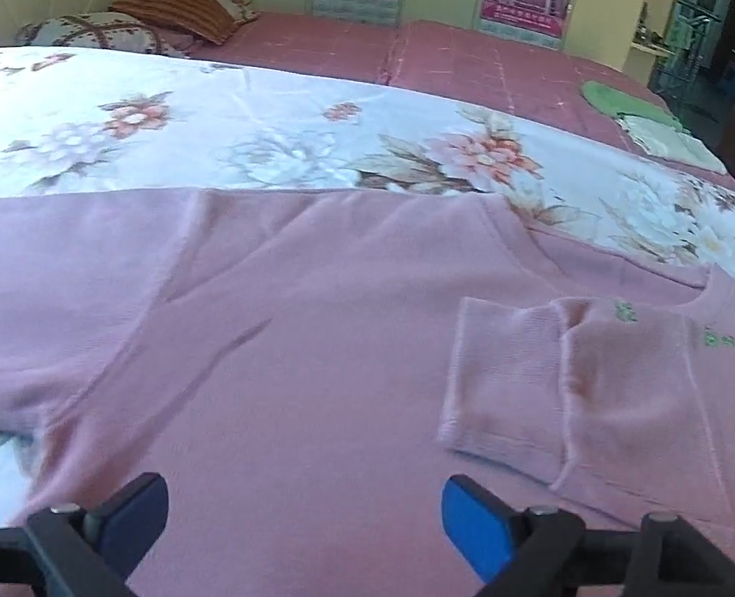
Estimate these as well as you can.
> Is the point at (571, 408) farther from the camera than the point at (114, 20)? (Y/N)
N
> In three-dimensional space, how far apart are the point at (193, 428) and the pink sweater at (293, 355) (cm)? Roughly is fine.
6
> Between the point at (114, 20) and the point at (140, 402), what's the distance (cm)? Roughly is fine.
135
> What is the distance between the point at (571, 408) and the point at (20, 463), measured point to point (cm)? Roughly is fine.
24
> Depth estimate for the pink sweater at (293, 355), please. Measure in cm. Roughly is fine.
24
